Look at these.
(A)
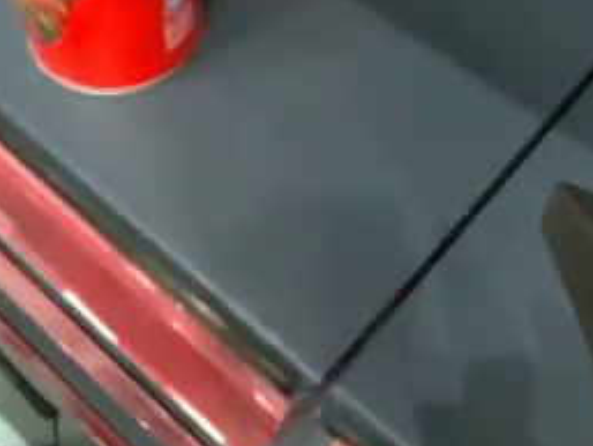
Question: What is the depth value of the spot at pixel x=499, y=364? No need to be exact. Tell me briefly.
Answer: 24 cm from the camera.

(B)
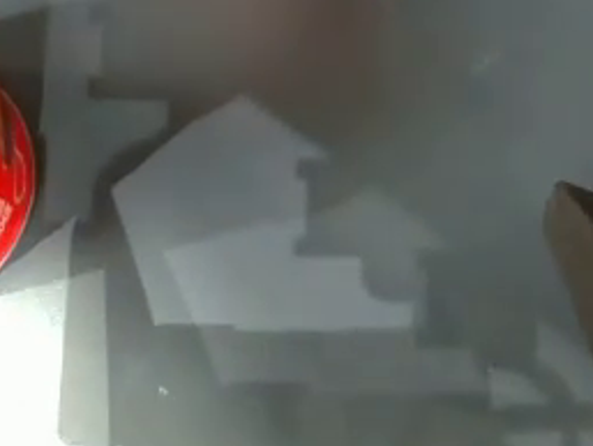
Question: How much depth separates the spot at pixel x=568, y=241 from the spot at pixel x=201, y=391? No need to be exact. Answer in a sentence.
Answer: The gap is 6 cm.

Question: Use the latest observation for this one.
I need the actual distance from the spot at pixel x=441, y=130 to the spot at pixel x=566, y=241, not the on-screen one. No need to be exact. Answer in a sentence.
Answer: I get 10 cm.

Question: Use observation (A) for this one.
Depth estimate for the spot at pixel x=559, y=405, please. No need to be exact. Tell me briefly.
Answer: 24 cm or so.

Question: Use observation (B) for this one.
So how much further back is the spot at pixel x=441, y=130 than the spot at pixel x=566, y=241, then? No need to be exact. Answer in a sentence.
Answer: It's 9 cm farther away.

